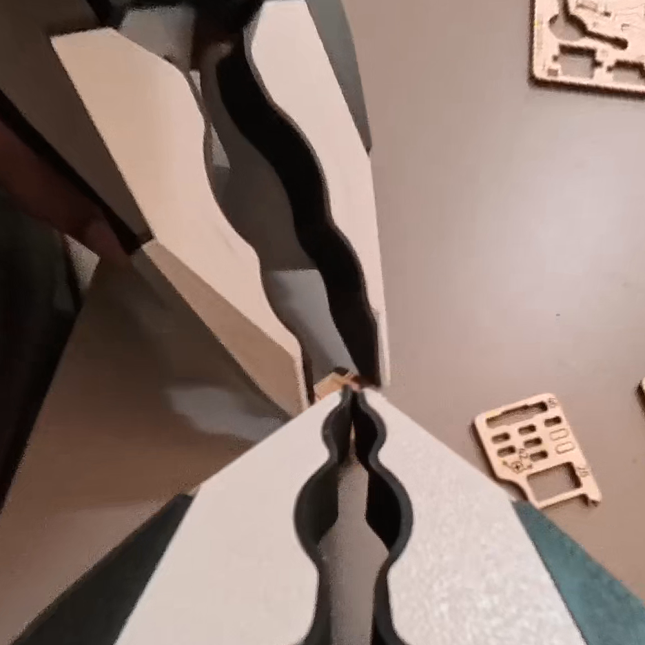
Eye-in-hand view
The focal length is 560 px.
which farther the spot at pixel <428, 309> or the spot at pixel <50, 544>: spot at pixel <428, 309>
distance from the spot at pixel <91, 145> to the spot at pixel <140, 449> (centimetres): 9
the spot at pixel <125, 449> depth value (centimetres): 17
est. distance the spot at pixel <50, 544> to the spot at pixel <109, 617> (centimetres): 10
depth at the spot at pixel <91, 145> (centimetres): 13
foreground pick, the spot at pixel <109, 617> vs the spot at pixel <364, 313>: spot at pixel <109, 617>
